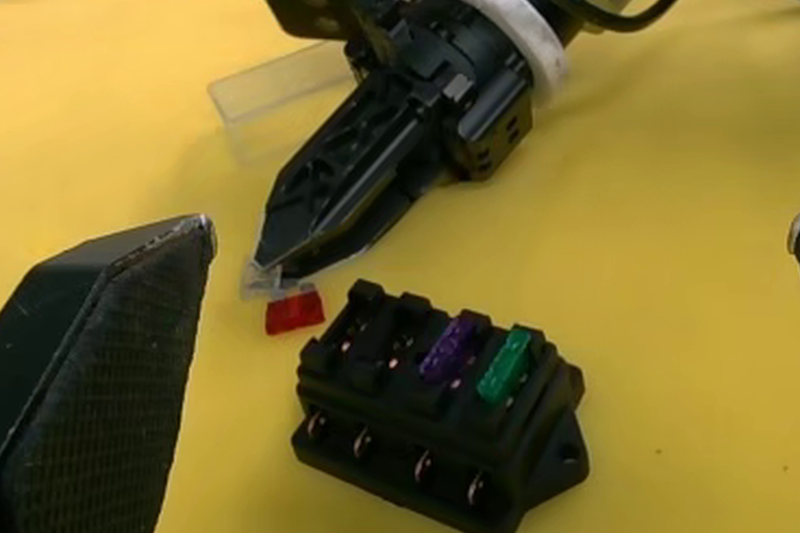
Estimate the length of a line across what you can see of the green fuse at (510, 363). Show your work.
True size ≈ 2.0 cm
Opposite edges: (487, 402), (529, 333)
Apparent size = √((529 - 487)² + (402 - 333)²) = 81 px
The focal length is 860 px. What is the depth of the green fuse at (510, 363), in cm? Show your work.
Distance from the camera = focal length × true size / apparent size = 860 × 2.0 / 81 = 21.2 cm
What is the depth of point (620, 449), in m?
0.21
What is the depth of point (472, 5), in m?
0.29
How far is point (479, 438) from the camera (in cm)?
19.4
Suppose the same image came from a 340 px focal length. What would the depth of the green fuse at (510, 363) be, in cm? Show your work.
Distance from the camera = focal length × true size / apparent size = 340 × 2.0 / 81 = 8.4 cm
